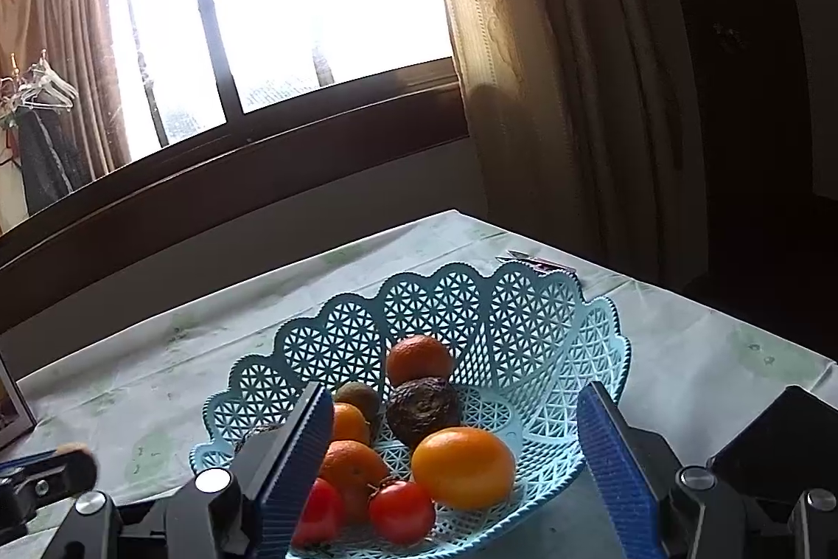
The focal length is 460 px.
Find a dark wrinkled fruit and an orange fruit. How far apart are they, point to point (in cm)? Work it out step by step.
Dark wrinkled fruit: at (425, 405), depth ≈ 22.3 cm
Orange fruit: at (466, 469), depth ≈ 17.1 cm
Difference across the image ≈ 2.2 cm
Depth difference = 22.3 - 17.1 = 5.2 cm
Total distance = sqrt(difference across the image^2 + depth difference^2) = sqrt(2.2^2 + 5.2^2) = 5.6 cm
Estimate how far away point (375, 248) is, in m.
0.548
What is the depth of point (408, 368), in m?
0.253
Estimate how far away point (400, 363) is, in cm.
25.6
